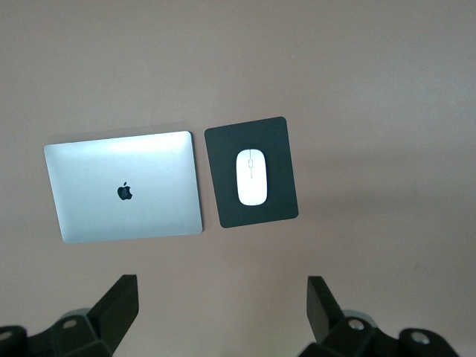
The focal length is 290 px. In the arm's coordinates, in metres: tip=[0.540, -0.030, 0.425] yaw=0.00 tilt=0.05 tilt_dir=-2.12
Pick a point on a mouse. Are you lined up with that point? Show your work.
Mouse: pixel (251, 181)
Where the gripper would land: (240, 185)
Error right in the picture ≈ 0.021 m
Error up in the picture ≈ 0.007 m
Picture right, in the arm's axes = (cos(yaw), sin(yaw)) = (cos(0.00), sin(0.00)) = (1.000, 0.000)
Picture up, in the arm's axes = (-sin(yaw), cos(yaw)) = (0.000, 1.000)
Move = error right * picture right + error up * picture up = 0.021 * (1.000, 0.000) + 0.007 * (0.000, 1.000) = (0.021, 0.007) m
Goal = tip + move = (0.540, -0.030) + (0.021, 0.007) = (0.561, -0.023) m
Distance to move = sqrt(0.021^2 + 0.007^2) = 0.022 m
Lined up (within 0.02 m)? 0.022 >= 0.02, so no
